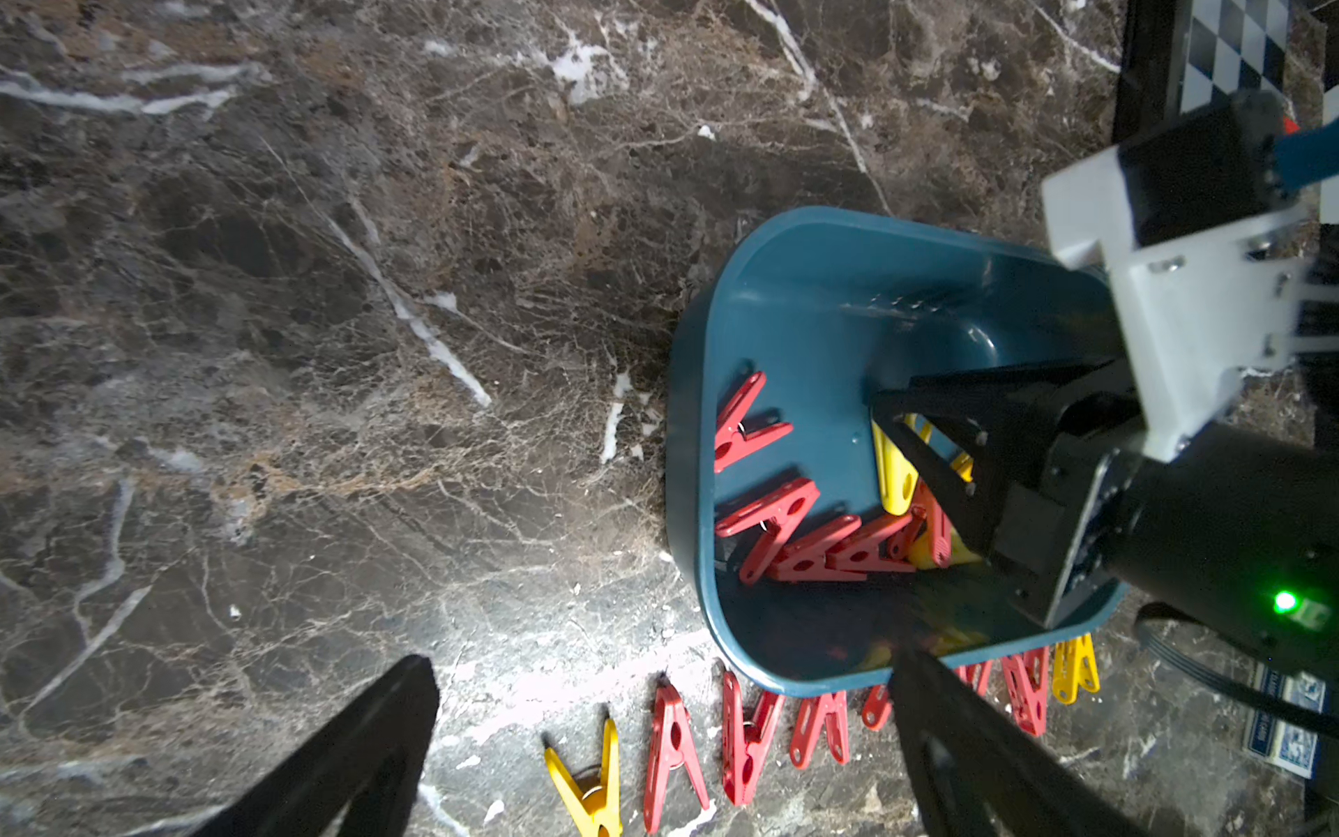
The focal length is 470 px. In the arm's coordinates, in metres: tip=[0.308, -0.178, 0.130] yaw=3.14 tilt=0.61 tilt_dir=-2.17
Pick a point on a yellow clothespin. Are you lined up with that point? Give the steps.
Yellow clothespin: pixel (593, 806)
Going straight down, the gripper lands at: (560, 539)
Error right in the picture ≈ 0.013 m
Error up in the picture ≈ -0.104 m
Picture right, in the arm's axes = (cos(yaw), sin(yaw)) = (cos(3.14), sin(3.14)) = (-1.000, 0.002)
Picture up, in the arm's axes = (-sin(yaw), cos(yaw)) = (-0.002, -1.000)
Move = error right × picture right + error up × picture up = 0.013 × (-1.000, 0.002) + (-0.104) × (-0.002, -1.000) = (-0.013, 0.104) m
Goal = tip + move = (0.308, -0.178) + (-0.013, 0.104) = (0.295, -0.074) m
Distance to move = √((-0.013)² + 0.104²) = 0.105 m
Lined up (within 0.02 m)? 0.105 ≥ 0.02, so no
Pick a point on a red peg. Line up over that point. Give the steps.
Red peg: pixel (816, 719)
Going straight down, the gripper lands at: (560, 539)
Error right in the picture ≈ 0.125 m
Error up in the picture ≈ -0.092 m
Picture right, in the arm's axes = (cos(yaw), sin(yaw)) = (cos(3.14), sin(3.14)) = (-1.000, 0.002)
Picture up, in the arm's axes = (-sin(yaw), cos(yaw)) = (-0.002, -1.000)
Move = error right × picture right + error up × picture up = 0.125 × (-1.000, 0.002) + (-0.092) × (-0.002, -1.000) = (-0.125, 0.092) m
Goal = tip + move = (0.308, -0.178) + (-0.125, 0.092) = (0.183, -0.086) m
Distance to move = √((-0.125)² + 0.092²) = 0.155 m
Lined up before moving (within 0.02 m)? 0.155 ≥ 0.02, so no
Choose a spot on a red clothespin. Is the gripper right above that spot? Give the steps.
Red clothespin: pixel (671, 736)
Going straight down, the gripper lands at: (560, 539)
Error right in the picture ≈ 0.050 m
Error up in the picture ≈ -0.087 m
Picture right, in the arm's axes = (cos(yaw), sin(yaw)) = (cos(3.14), sin(3.14)) = (-1.000, 0.002)
Picture up, in the arm's axes = (-sin(yaw), cos(yaw)) = (-0.002, -1.000)
Move = error right × picture right + error up × picture up = 0.050 × (-1.000, 0.002) + (-0.087) × (-0.002, -1.000) = (-0.050, 0.087) m
Goal = tip + move = (0.308, -0.178) + (-0.050, 0.087) = (0.258, -0.091) m
Distance to move = √((-0.050)² + 0.087²) = 0.100 m
Lined up (within 0.02 m)? 0.100 ≥ 0.02, so no
